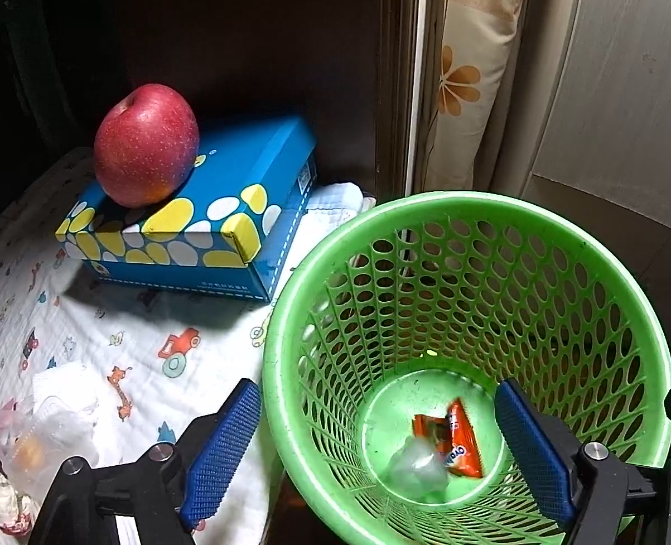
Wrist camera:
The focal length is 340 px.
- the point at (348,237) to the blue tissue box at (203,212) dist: 0.100 m
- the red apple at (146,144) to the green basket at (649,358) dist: 0.372 m
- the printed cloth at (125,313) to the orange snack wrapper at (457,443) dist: 0.377 m
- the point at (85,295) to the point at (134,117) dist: 0.223 m
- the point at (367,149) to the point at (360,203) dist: 0.052 m
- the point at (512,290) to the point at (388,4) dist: 0.278 m
